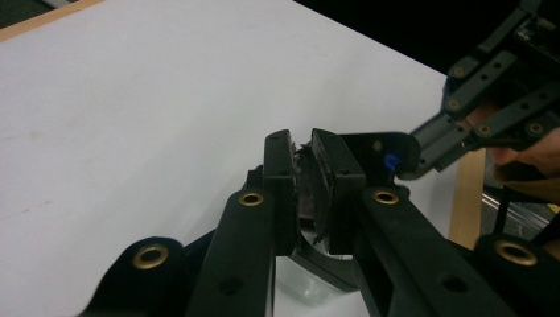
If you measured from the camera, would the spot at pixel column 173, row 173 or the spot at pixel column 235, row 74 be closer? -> the spot at pixel column 173, row 173
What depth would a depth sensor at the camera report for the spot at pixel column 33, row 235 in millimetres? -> 207 mm
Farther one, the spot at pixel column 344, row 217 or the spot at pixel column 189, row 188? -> the spot at pixel column 189, row 188
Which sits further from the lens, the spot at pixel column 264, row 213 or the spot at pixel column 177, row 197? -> the spot at pixel column 177, row 197
